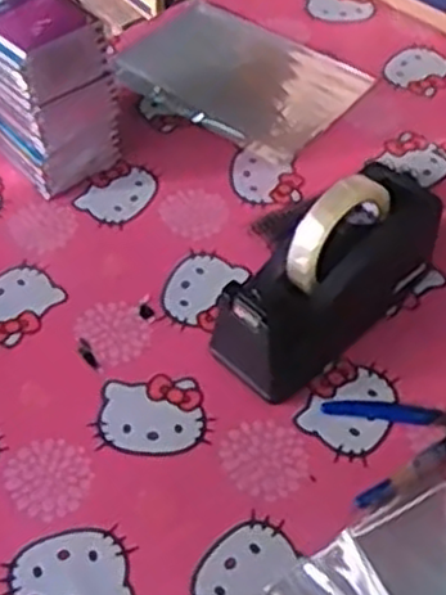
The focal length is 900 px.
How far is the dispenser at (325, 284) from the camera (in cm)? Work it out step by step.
Opposite edges: (220, 363), (416, 179)
Actual size: about 21.6 cm
Apparent size = sqrt((416 - 220)^2 + (363 - 179)^2) = 269 px
Distance = focal length * actual size / apparent size = 900 * 21.6 / 269 = 72.3 cm
